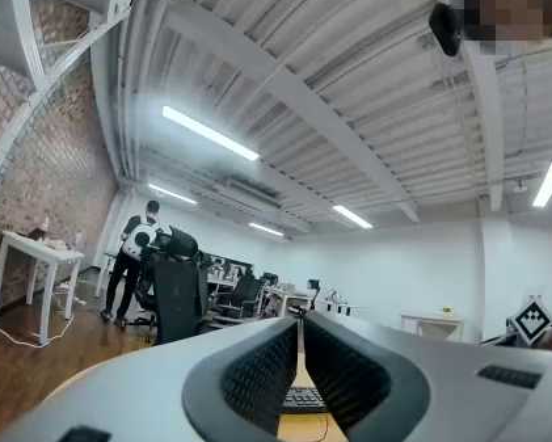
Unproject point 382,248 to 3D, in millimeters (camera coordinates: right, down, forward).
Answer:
(2226, 589, 3780)

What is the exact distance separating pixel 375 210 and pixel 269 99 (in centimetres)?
324.5

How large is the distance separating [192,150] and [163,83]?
4.475ft

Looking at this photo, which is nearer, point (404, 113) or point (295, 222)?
point (404, 113)

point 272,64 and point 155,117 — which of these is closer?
point 272,64

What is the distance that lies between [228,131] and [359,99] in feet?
5.87

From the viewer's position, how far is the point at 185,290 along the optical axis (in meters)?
1.22

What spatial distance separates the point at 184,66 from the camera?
171.7cm

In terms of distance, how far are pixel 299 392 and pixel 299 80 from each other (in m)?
2.17

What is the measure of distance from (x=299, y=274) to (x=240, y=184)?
105.78 inches

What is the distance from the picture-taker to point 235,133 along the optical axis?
8.792ft

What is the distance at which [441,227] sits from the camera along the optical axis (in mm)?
2981

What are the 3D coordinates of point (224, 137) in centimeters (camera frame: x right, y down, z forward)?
(-52.8, -84.8, 191.1)

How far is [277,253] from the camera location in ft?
17.43

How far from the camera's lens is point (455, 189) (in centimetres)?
245.7

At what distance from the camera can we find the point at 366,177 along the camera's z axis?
2.96 meters

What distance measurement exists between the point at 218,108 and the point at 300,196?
6.786ft

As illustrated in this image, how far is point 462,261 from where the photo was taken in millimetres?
2533

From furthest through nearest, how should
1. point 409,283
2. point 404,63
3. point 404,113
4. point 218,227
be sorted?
point 218,227
point 409,283
point 404,113
point 404,63

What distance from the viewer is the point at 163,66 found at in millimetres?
1724

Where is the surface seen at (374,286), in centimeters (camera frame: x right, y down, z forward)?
(199.8, 136.4, 364.2)

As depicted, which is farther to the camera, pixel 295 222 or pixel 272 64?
pixel 295 222

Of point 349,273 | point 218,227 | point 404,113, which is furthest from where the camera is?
point 218,227
